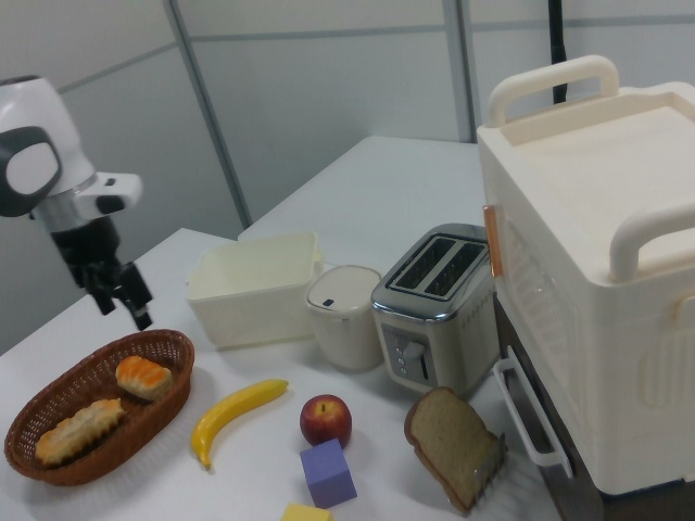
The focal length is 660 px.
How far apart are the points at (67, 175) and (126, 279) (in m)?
0.147
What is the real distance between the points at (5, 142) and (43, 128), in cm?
6.3
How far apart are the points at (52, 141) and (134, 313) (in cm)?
24.7
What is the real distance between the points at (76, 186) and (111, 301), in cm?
22.2
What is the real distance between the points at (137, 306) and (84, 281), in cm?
10.9
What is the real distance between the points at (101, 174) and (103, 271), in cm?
12.7
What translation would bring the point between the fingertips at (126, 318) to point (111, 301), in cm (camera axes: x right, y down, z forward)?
-3.1, -2.3, 2.5
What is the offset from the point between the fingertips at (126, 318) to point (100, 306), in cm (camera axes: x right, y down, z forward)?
-4.2, -1.6, 1.3
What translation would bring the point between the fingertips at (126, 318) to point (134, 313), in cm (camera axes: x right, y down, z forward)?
2.7, -1.2, -5.0
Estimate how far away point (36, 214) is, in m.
0.807
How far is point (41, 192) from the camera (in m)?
0.732
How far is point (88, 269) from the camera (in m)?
0.884
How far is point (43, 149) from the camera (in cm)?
72.9
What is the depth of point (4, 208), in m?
0.701
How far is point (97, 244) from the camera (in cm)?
83.8
